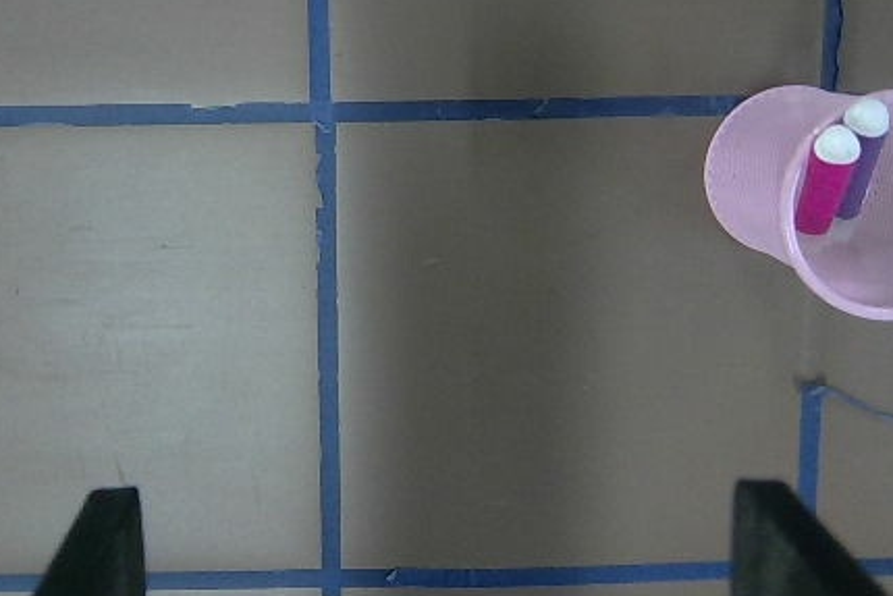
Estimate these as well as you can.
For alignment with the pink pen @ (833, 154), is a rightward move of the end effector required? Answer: Yes
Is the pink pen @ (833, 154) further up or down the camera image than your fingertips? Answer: Up
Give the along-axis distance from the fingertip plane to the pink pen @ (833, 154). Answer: 20.4 cm
